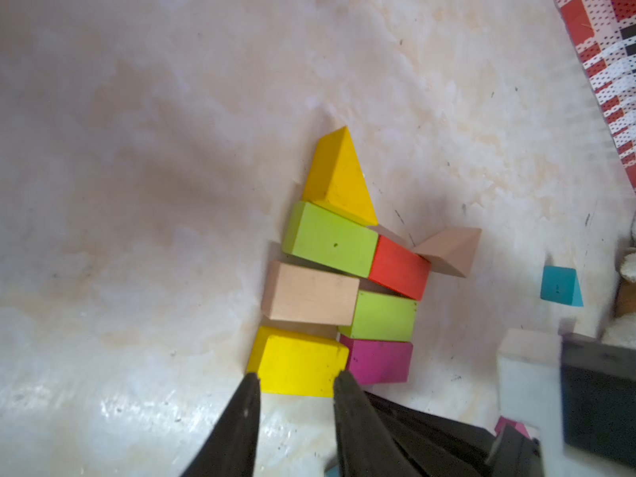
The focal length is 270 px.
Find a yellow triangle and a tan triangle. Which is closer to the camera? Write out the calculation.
Yellow triangle: at (339, 177), depth ≈ 14.5 cm
Tan triangle: at (446, 252), depth ≈ 19.6 cm
Comparison: 14.5 < 19.6
Closer: yellow triangle
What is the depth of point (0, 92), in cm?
10.2
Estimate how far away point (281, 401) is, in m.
0.17
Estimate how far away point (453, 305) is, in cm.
24.9
